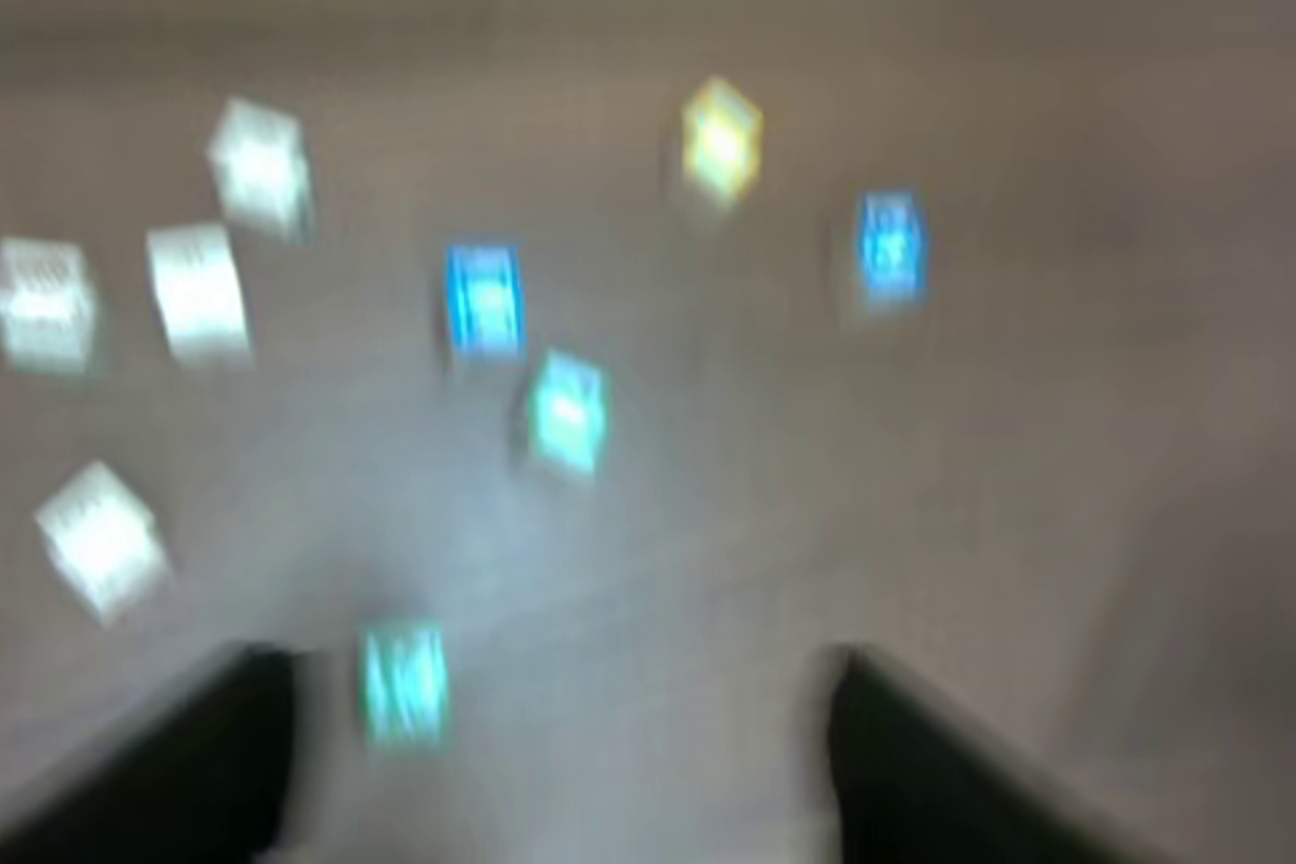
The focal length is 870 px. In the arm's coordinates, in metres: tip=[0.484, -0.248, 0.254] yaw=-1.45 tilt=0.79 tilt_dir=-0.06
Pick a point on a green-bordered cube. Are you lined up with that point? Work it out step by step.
Green-bordered cube: at (566, 401)
Where the gripper would land, going straight down: (417, 676)
Error right in the picture: about 0.054 m
Error up in the picture: about 0.104 m
Picture right, in the arm's axes = (cos(yaw), sin(yaw)) = (cos(-1.45), sin(-1.45)) = (0.121, -0.993)
Picture up, in the arm's axes = (-sin(yaw), cos(yaw)) = (0.993, 0.121)
Move = error right * picture right + error up * picture up = 0.054 * (0.121, -0.993) + 0.104 * (0.993, 0.121) = (0.110, -0.041) m
New position = tip + move = (0.484, -0.248) + (0.110, -0.041) = (0.594, -0.289) m
Distance to move = sqrt(0.110^2 + (-0.041)^2) = 0.117 m
Lined up (within 0.02 m)? 0.117 >= 0.02, so no
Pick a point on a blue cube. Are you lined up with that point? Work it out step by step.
Blue cube: at (484, 278)
Where the gripper would land, going straight down: (417, 676)
Error right in the picture: about 0.018 m
Error up in the picture: about 0.152 m
Picture right, in the arm's axes = (cos(yaw), sin(yaw)) = (cos(-1.45), sin(-1.45)) = (0.121, -0.993)
Picture up, in the arm's axes = (-sin(yaw), cos(yaw)) = (0.993, 0.121)
Move = error right * picture right + error up * picture up = 0.018 * (0.121, -0.993) + 0.152 * (0.993, 0.121) = (0.153, 0.001) m
New position = tip + move = (0.484, -0.248) + (0.153, 0.001) = (0.637, -0.247) m
Distance to move = sqrt(0.153^2 + 0.001^2) = 0.153 m
Lined up (within 0.02 m)? 0.153 >= 0.02, so no
